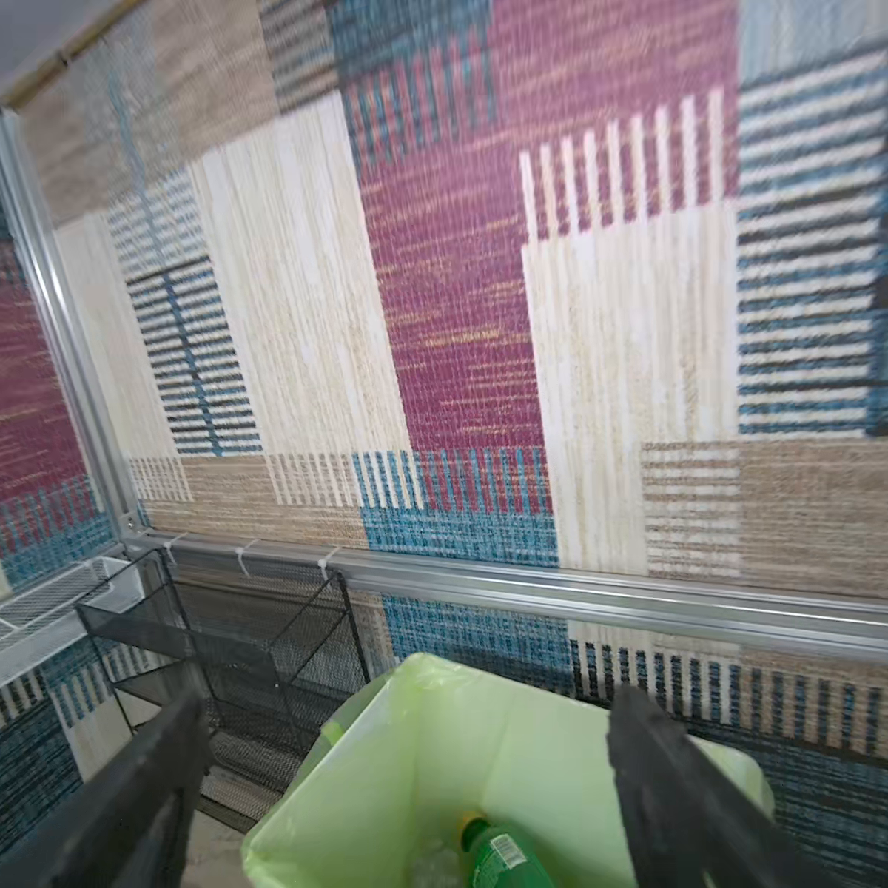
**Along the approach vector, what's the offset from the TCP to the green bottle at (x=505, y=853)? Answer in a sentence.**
The forward distance from the fingertips along the gripper's pointing direction to the green bottle at (x=505, y=853) is 0.168 m.

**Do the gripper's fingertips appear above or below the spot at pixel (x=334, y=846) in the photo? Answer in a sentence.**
The gripper's fingertips appear above the spot at pixel (x=334, y=846) in the photo.

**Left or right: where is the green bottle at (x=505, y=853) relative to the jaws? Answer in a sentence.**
To grasp the green bottle at (x=505, y=853), the jaws have to slide right.

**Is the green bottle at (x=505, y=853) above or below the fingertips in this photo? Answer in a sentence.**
The green bottle at (x=505, y=853) appears below the fingertips in the photo.

